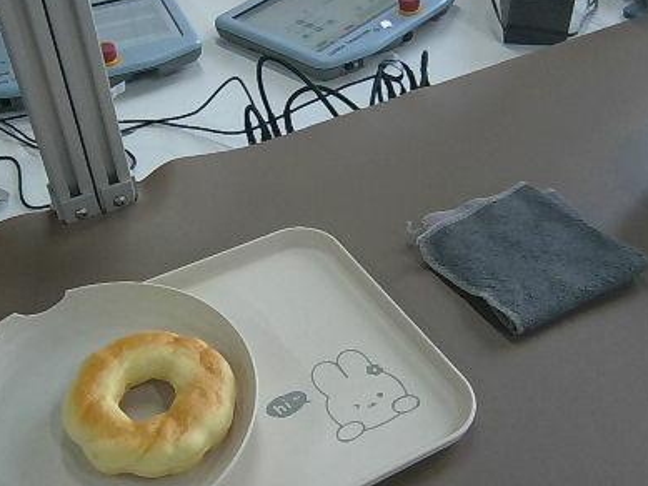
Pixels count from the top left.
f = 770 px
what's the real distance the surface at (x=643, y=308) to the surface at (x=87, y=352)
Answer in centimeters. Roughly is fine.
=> 39cm
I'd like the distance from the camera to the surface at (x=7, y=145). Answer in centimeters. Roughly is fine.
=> 90cm
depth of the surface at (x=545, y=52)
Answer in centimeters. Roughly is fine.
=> 82cm
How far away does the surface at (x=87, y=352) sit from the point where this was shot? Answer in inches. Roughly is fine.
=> 20in
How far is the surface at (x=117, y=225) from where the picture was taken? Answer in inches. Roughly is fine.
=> 25in
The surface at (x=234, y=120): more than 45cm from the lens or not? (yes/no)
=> yes
